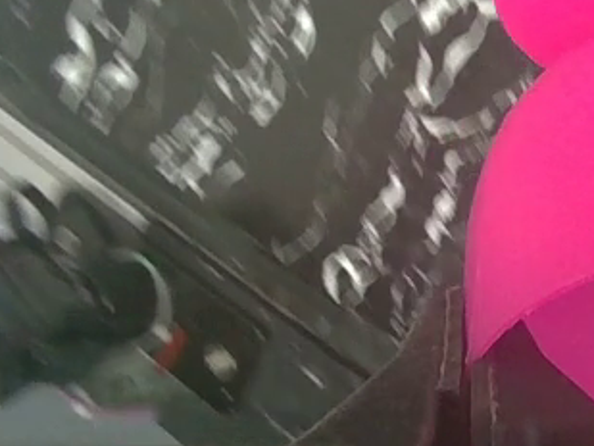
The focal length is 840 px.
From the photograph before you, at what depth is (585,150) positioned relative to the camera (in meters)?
0.117

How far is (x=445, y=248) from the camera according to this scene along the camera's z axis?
0.482m

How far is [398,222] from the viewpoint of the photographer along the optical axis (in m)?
0.498

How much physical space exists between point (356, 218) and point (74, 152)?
235mm

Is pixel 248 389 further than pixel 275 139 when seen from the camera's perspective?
Yes

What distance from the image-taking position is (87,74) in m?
0.625

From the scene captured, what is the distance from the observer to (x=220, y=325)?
578 millimetres

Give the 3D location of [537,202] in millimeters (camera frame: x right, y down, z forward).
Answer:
(34, -3, 116)

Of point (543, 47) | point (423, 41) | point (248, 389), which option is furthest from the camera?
point (248, 389)

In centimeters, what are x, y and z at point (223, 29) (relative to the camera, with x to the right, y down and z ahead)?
(-4.4, -12.4, 55.3)

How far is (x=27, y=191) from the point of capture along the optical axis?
0.669m

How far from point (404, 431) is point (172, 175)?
52.2 cm

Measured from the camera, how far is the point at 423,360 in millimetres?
104

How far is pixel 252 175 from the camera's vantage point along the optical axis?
1.819 feet

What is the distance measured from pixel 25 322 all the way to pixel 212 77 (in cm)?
18.6

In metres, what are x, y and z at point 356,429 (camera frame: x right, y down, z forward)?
(0.006, 0.020, 0.084)

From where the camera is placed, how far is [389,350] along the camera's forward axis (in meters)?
0.516

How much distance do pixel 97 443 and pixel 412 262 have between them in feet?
0.984

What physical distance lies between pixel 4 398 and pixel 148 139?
0.193 metres

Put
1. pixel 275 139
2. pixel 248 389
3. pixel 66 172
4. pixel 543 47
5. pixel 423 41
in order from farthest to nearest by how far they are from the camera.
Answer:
pixel 66 172 → pixel 248 389 → pixel 275 139 → pixel 423 41 → pixel 543 47

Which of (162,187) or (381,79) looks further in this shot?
(162,187)

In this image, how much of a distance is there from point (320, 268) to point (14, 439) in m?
0.318
